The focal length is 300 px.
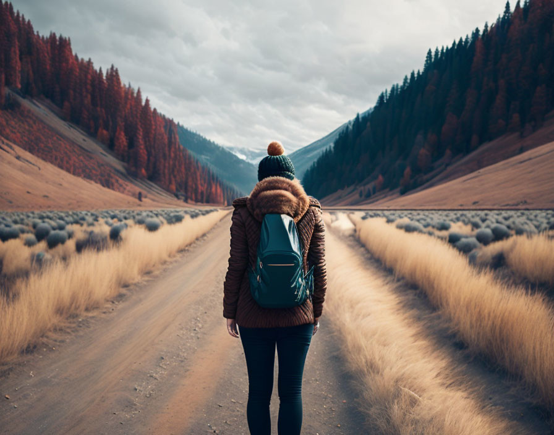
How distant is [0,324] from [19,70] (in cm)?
9713

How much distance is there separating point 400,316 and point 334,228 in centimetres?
1807

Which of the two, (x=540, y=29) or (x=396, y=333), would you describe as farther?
(x=540, y=29)

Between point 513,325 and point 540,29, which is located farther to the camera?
point 540,29

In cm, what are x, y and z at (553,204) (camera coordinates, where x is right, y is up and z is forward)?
(3106, 142, 3341)

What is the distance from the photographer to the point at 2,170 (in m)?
42.2

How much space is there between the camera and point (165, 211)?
135 ft

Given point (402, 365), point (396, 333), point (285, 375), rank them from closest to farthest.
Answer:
point (285, 375) < point (402, 365) < point (396, 333)

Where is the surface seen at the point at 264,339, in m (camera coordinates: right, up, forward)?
(-0.09, -0.89, 2.18)

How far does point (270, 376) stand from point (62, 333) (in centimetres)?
467

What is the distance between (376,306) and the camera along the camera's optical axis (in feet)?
21.8

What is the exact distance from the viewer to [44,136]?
210 feet

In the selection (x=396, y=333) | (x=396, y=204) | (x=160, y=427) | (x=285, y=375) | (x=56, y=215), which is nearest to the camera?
(x=285, y=375)

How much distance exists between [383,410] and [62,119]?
98714 millimetres

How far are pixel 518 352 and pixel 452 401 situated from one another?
1.65m

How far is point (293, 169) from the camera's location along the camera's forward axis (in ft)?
7.93

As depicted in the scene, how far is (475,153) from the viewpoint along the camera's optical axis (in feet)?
233

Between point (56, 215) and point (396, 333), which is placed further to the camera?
point (56, 215)

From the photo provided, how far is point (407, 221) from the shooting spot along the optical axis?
20.2m

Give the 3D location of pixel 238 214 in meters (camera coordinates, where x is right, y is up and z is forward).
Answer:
(-0.28, 0.02, 2.22)

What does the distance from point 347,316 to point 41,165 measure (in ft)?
210

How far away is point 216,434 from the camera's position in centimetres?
307

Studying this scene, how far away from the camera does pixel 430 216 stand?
27516 millimetres
